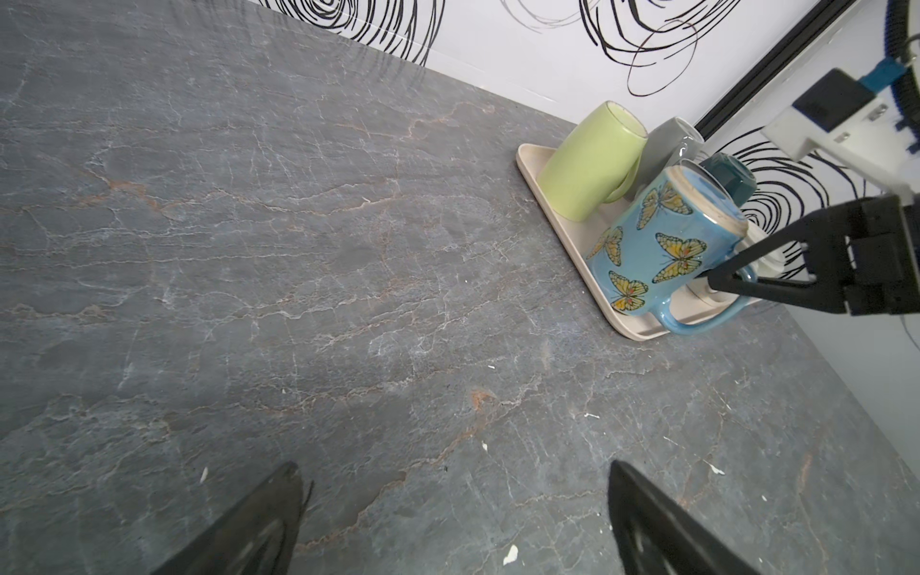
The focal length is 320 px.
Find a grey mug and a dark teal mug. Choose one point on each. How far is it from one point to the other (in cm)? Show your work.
Grey mug: at (666, 145), depth ≈ 44.2 cm
Dark teal mug: at (732, 174), depth ≈ 39.8 cm
Difference in the image plane ≈ 7.4 cm
Depth difference = 44.2 − 39.8 = 4.4 cm
Total distance = √(difference in the image plane² + depth difference²) = √(7.4² + 4.4²) = 8.6 cm
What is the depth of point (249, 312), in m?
0.190
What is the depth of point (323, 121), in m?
0.304
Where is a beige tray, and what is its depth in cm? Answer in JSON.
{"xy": [528, 159], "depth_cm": 41.8}
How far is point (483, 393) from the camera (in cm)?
22.7
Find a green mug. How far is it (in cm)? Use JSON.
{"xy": [587, 159], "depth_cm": 34.5}
